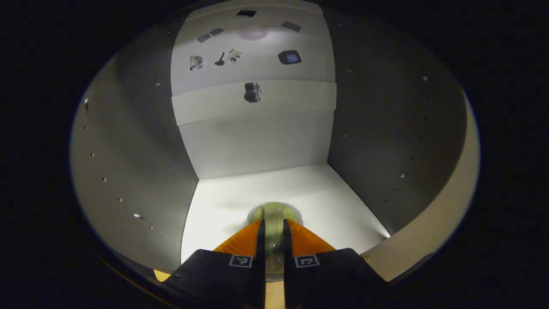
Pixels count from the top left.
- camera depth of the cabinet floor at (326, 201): 24.6 cm.
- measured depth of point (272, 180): 32.0 cm.
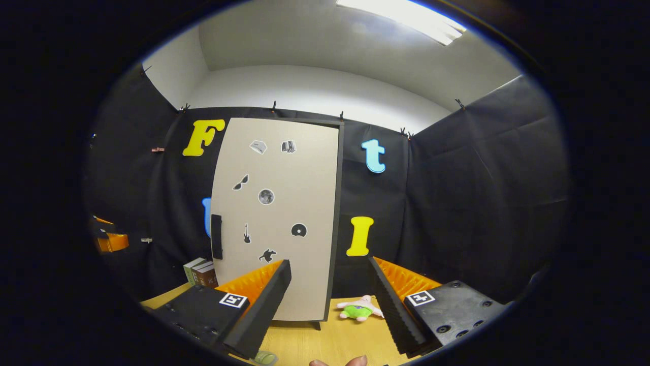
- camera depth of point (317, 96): 132.7 cm.
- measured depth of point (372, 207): 104.6 cm.
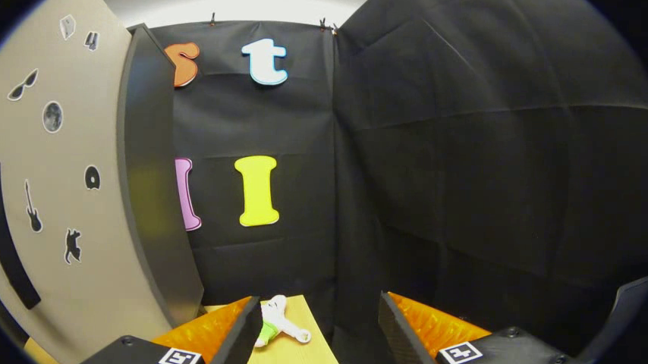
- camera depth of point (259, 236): 95.0 cm.
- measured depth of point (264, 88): 90.8 cm.
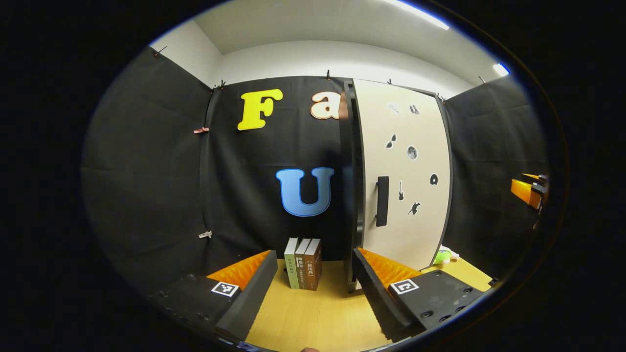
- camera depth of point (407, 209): 42.3 cm.
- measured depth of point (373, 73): 89.2 cm.
